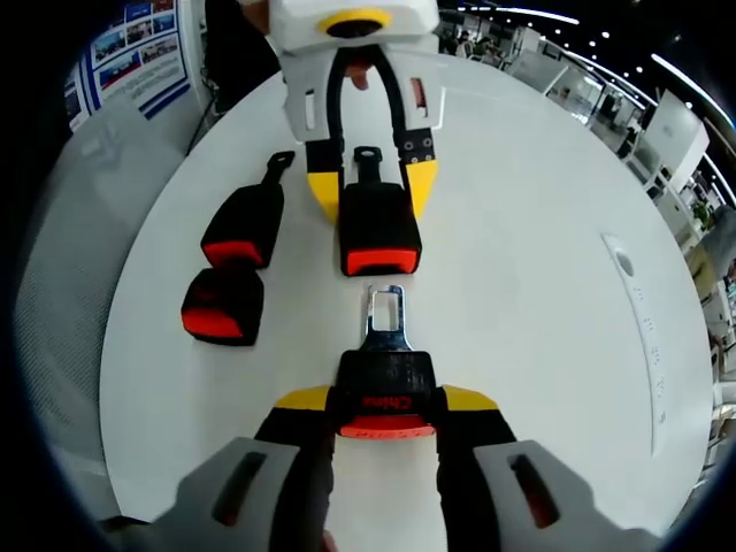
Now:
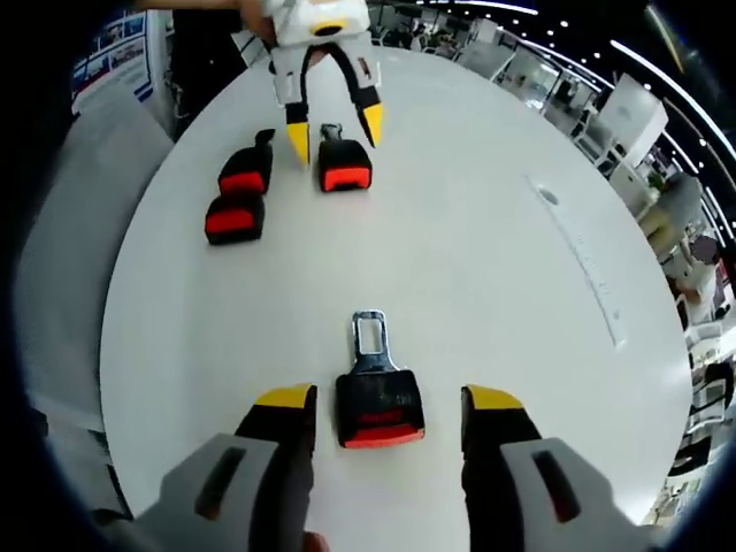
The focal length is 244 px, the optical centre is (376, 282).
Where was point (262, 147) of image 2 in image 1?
[271, 189]
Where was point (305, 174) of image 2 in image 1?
[326, 231]
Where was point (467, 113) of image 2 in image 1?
[531, 136]
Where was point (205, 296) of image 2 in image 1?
[195, 404]
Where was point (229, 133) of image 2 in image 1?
[242, 154]
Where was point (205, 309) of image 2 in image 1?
[197, 421]
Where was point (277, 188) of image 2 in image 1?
[286, 253]
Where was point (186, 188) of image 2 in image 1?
[182, 232]
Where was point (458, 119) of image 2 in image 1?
[523, 144]
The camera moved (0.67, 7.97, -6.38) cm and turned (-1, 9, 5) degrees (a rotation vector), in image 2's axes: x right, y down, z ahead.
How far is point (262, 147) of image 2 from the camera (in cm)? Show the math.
Same point in image 1: (271, 189)
Lens distortion: too large to triangulate
Estimated depth: about 21.7 cm
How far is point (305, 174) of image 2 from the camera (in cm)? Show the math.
Same point in image 1: (326, 231)
Lens distortion: too large to triangulate
Estimated depth: about 23.9 cm
